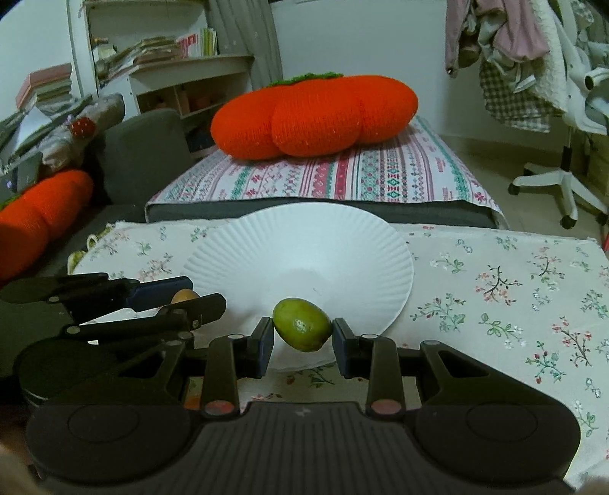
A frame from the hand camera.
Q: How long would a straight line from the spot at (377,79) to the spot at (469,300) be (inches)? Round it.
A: 14
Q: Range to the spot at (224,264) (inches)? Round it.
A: 11
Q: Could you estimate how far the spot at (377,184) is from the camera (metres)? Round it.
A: 0.35
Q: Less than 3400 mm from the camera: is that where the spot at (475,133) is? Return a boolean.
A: True
